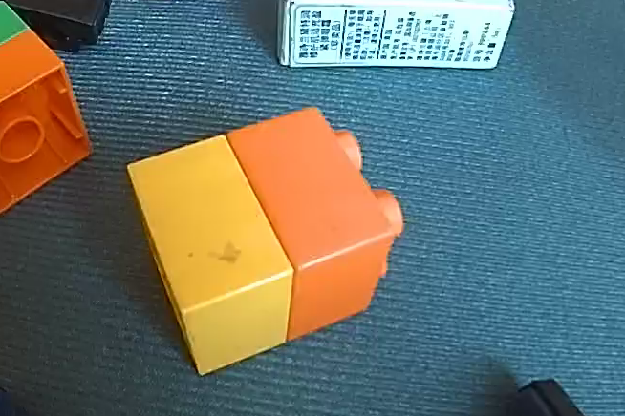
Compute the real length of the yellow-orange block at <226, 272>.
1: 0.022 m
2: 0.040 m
2

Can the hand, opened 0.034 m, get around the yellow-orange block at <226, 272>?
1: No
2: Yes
2

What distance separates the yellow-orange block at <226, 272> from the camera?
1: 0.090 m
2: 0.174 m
1

